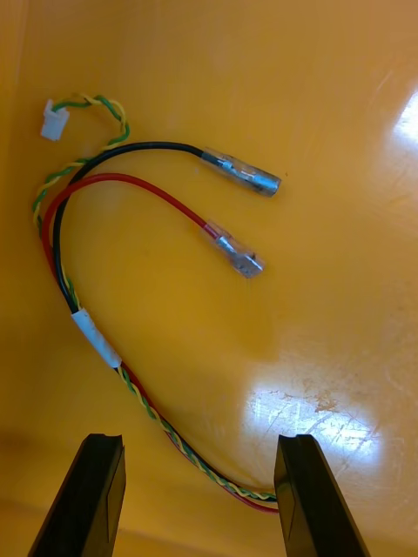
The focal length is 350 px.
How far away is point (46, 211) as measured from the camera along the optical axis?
0.328 feet

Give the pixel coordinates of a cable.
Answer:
(104, 338)

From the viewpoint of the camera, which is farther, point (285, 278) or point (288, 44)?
point (285, 278)

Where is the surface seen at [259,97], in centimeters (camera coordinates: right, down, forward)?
(1.5, -4.8, 9.0)

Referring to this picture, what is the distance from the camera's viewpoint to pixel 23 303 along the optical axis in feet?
0.375

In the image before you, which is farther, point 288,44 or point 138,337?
point 138,337

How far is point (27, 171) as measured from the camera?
0.323 feet

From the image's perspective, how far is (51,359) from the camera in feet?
0.402

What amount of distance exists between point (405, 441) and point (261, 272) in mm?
93

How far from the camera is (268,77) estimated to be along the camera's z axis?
0.088 metres

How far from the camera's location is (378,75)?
88 mm

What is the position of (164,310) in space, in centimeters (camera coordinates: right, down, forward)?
(-1.2, 1.1, 11.4)

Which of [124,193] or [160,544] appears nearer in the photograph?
[124,193]

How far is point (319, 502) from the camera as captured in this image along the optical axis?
0.253 ft

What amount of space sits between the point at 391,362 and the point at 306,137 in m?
0.082

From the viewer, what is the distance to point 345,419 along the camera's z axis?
0.129 m

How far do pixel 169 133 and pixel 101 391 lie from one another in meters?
0.092

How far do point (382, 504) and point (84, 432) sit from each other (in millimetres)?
129
